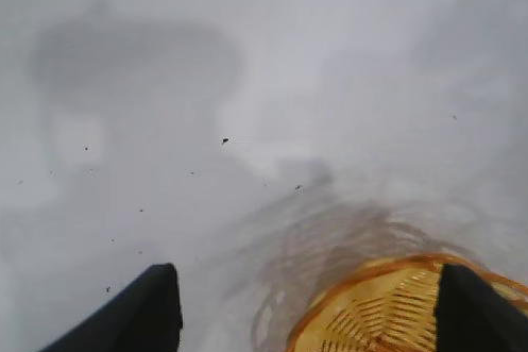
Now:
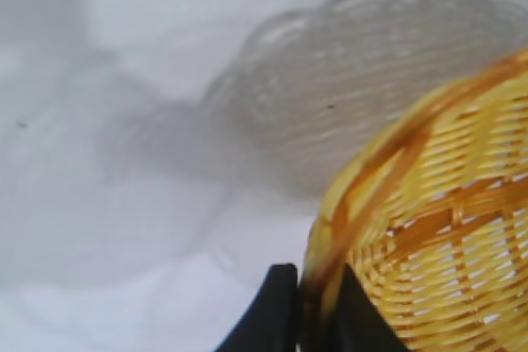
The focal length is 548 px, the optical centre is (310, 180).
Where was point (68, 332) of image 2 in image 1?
out of view
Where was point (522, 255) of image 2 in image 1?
out of view
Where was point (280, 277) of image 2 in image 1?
on the gripper
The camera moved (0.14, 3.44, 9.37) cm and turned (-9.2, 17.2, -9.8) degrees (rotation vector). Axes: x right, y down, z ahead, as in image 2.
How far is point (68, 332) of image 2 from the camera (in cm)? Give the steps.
In image 1: out of view, so can't triangulate
Depth ≈ 19.8 cm
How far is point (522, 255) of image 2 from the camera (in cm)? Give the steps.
In image 1: out of view, so can't triangulate
Depth ≈ 18.7 cm
